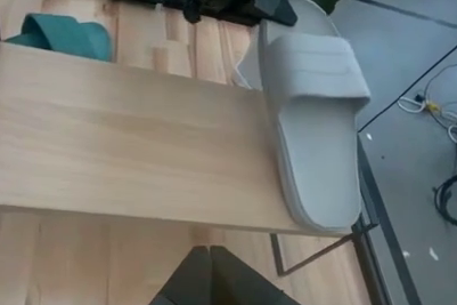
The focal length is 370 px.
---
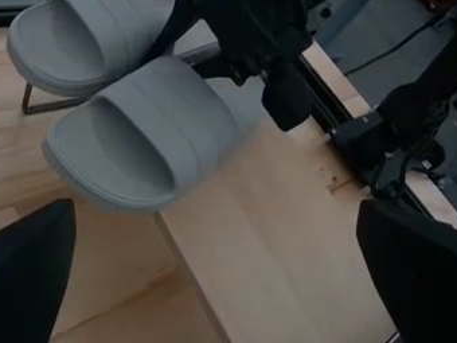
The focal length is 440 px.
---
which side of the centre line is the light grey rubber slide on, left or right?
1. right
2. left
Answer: 2. left
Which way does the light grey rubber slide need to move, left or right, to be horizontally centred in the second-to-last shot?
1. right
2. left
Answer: 2. left
